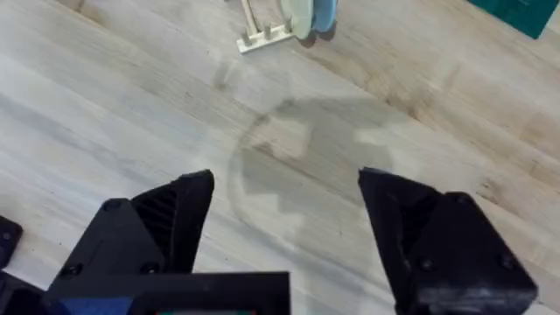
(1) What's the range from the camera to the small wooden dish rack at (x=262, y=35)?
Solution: 392 millimetres
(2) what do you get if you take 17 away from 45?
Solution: taking 17 away from 45 leaves 28.
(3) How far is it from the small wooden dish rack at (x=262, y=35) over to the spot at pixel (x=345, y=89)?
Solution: 125 millimetres
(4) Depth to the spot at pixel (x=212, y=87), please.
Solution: 412 millimetres
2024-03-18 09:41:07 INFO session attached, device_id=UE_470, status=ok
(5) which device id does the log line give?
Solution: it's UE_470
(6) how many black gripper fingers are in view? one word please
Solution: two
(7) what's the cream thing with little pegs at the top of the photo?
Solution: it looks like part of a small dish rack.
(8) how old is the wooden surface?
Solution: i can't tell its age from a photo.
